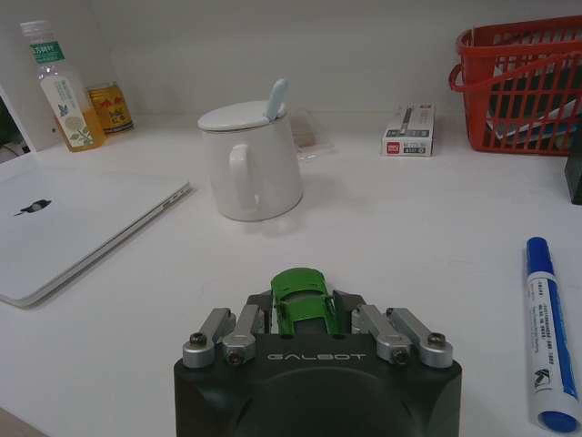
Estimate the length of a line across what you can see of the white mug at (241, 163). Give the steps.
Actual size ≈ 8.5 cm
Opposite edges: (208, 170), (296, 152)
Size in pixels = √((296 - 208)² + (170 - 152)²) = 90 px
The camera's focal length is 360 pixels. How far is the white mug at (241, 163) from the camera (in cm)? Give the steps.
Depth = focal length · actual size / size in pixels = 360 · 8.5 / 90 = 34.0 cm
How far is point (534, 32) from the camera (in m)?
0.453
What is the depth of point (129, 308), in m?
0.267
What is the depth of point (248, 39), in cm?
63.0
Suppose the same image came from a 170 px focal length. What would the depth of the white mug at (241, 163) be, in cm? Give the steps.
Depth = focal length · actual size / size in pixels = 170 · 8.5 / 90 = 16.1 cm
